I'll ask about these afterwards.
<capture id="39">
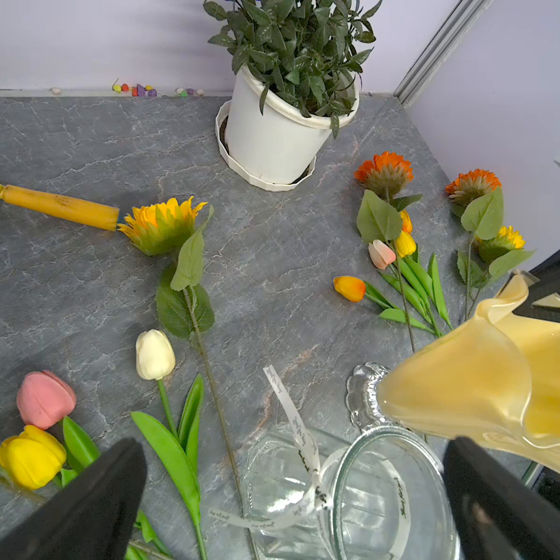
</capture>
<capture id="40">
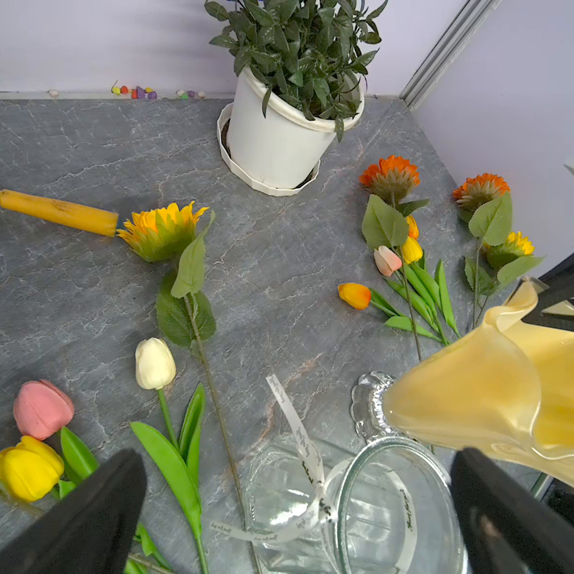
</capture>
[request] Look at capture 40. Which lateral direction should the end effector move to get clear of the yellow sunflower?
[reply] Right
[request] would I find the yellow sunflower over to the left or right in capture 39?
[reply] Left
